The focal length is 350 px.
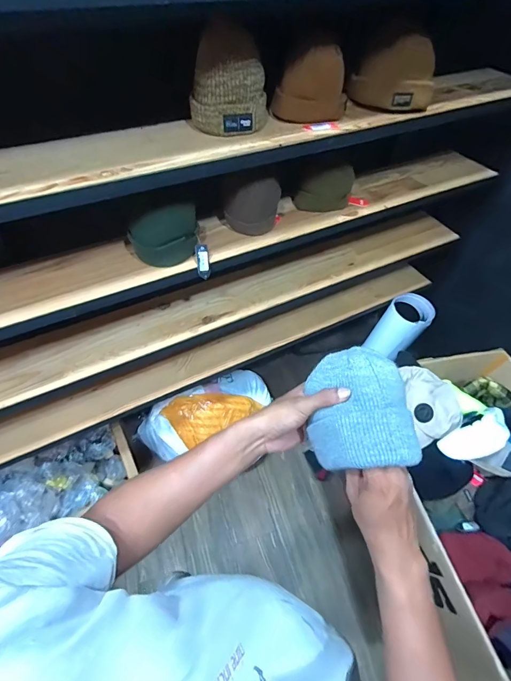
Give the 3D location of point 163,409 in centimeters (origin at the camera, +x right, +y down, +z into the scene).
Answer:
(-34.7, 26.0, 131.4)

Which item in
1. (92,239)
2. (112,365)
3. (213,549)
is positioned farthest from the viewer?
(213,549)

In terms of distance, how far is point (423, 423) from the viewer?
0.866 meters

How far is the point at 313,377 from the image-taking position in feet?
1.526

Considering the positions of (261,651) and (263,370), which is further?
(263,370)

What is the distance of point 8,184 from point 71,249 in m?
0.263

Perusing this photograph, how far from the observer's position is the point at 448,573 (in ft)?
2.307

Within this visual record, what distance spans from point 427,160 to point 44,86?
1.052 meters

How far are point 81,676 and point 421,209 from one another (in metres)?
1.488

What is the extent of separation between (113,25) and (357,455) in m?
0.764

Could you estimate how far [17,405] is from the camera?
2.695 feet

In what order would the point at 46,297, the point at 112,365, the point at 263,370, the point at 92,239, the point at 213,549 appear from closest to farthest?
the point at 46,297, the point at 92,239, the point at 112,365, the point at 213,549, the point at 263,370

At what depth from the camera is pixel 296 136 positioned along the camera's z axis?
0.665m

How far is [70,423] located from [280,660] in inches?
34.95

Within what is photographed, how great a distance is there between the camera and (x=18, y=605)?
0.850 ft

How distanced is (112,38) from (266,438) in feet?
2.307

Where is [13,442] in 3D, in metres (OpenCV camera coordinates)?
(-0.684, 0.287, 0.979)

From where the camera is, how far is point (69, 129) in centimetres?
60.6

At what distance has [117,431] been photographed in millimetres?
1334

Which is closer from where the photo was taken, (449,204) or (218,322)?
(218,322)

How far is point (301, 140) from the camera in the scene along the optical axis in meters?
0.670

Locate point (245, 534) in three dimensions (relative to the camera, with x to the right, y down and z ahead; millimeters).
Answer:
(-40, 782, 1397)

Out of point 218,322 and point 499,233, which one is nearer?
point 218,322
